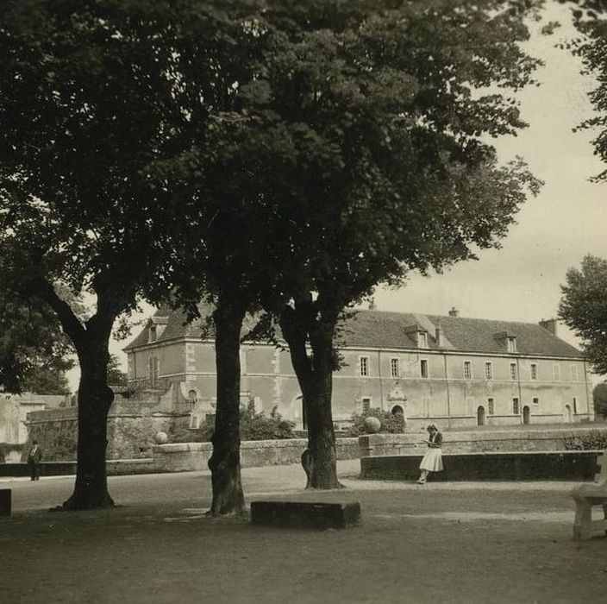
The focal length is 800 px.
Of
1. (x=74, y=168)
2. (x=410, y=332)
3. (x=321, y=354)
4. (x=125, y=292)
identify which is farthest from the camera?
(x=410, y=332)

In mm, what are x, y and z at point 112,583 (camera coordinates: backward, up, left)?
(-7359, -2597, 1762)

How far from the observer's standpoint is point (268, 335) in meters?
17.7

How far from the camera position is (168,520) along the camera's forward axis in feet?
43.2

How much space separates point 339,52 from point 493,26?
199 cm

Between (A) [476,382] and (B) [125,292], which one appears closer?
(B) [125,292]

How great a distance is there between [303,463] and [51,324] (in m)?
7.05

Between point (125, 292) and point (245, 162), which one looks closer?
point (245, 162)

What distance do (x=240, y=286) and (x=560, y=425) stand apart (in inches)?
2314

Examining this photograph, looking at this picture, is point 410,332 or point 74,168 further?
point 410,332

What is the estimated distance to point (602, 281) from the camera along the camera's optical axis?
46.1 m

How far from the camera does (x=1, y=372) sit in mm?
29344

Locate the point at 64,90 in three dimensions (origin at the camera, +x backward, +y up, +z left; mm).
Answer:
(-11469, 3043, 3439)

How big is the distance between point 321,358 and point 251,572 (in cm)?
1142

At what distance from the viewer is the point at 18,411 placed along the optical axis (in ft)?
216

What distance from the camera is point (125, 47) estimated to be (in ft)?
34.8

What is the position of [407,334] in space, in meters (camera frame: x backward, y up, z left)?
(-68.81, -2.79, -8.96)

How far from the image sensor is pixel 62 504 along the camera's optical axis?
18141mm

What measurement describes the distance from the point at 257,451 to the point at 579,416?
56.4m

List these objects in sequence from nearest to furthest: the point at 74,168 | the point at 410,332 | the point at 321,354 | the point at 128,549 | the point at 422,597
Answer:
the point at 422,597, the point at 128,549, the point at 74,168, the point at 321,354, the point at 410,332

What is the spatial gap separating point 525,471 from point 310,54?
13.5 m

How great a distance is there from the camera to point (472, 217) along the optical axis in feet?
64.8

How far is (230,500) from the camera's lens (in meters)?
13.2
